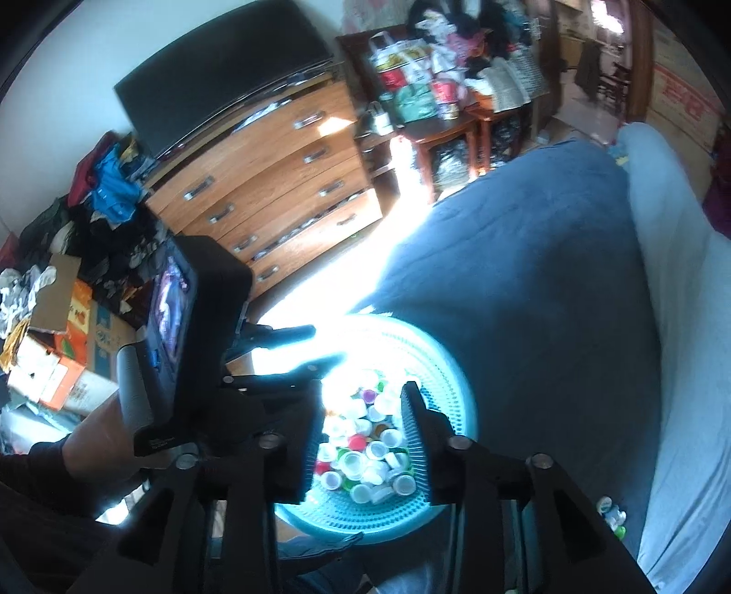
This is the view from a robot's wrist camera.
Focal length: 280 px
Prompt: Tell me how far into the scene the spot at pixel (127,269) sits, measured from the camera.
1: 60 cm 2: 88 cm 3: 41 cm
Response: 2

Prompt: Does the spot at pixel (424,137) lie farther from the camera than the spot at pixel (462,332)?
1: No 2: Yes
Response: 2

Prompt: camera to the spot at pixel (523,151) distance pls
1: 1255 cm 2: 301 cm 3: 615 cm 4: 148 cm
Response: 4

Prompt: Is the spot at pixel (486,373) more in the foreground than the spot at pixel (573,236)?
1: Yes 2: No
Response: 1

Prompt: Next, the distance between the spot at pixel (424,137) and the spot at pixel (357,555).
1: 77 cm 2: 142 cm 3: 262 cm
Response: 2

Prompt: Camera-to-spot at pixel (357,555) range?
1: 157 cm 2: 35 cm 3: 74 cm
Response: 2

